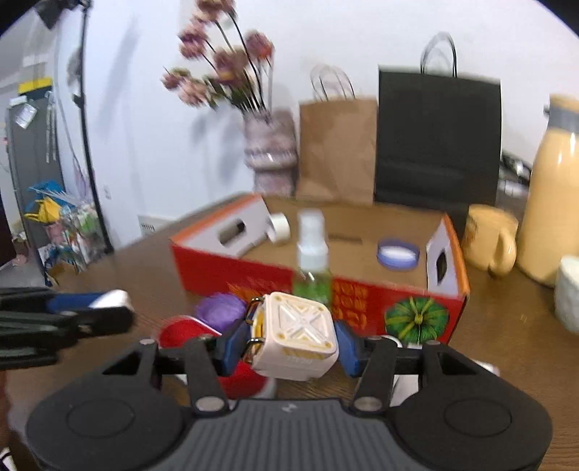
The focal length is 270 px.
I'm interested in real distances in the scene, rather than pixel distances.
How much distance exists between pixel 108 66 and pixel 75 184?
112.5cm

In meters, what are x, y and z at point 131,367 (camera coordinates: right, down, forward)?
(-0.053, 0.035, 0.073)

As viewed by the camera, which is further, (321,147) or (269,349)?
(321,147)

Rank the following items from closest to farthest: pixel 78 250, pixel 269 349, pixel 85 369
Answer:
1. pixel 269 349
2. pixel 85 369
3. pixel 78 250

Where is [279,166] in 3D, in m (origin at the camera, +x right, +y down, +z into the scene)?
(-0.028, -0.231, 0.629)

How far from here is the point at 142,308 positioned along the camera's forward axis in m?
0.317

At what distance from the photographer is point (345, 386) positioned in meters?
0.210

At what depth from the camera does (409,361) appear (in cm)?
8.5

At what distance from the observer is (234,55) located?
1.432 ft

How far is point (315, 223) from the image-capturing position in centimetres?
19.5

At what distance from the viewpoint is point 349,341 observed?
10.9 centimetres

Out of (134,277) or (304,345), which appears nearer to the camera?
(304,345)

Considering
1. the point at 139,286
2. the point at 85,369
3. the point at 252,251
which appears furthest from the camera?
the point at 252,251

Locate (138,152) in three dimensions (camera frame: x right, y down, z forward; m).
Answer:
(-0.714, -0.510, 1.046)

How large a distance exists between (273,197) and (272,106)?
0.355 meters

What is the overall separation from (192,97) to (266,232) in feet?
1.266

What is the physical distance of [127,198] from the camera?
49.57 inches

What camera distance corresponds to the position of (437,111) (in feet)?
1.289

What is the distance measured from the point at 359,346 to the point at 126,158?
1448 millimetres

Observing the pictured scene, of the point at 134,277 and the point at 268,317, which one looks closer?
the point at 268,317

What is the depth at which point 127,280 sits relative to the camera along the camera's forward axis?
0.383 metres

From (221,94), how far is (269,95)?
145 millimetres

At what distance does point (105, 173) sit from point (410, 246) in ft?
5.508
